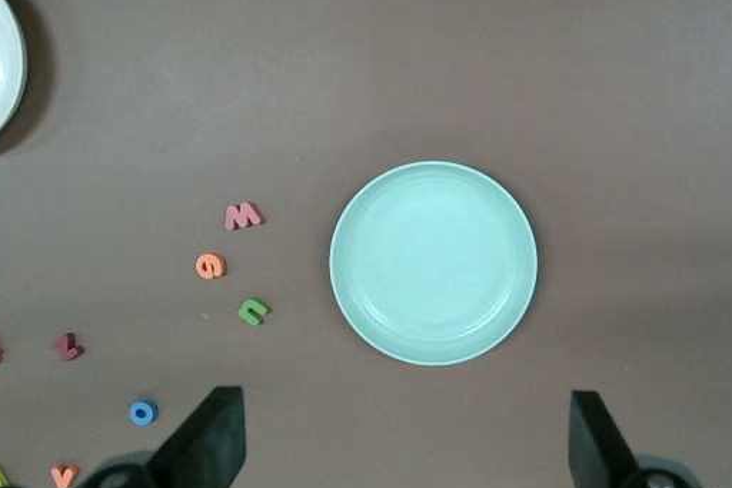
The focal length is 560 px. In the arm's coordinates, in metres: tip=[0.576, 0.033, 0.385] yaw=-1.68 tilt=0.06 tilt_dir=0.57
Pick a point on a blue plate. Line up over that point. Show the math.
Blue plate: pixel (433, 248)
Going straight down, the gripper lands at: (447, 233)
Gap right in the picture: about -0.015 m
Gap up in the picture: about -0.014 m
Picture right, in the arm's axes = (cos(yaw), sin(yaw)) = (cos(-1.68), sin(-1.68)) = (-0.109, -0.994)
Picture up, in the arm's axes = (-sin(yaw), cos(yaw)) = (0.994, -0.109)
Move = gap right * picture right + gap up * picture up = -0.015 * (-0.109, -0.994) + (-0.014) * (0.994, -0.109) = (-0.012, 0.016) m
Goal = tip + move = (0.576, 0.033) + (-0.012, 0.016) = (0.564, 0.049) m
Length of the move = sqrt((-0.012)^2 + 0.016^2) = 0.02000 m
Lined up before moving (within 0.02 m)? 0.02000 >= 0.02, so no
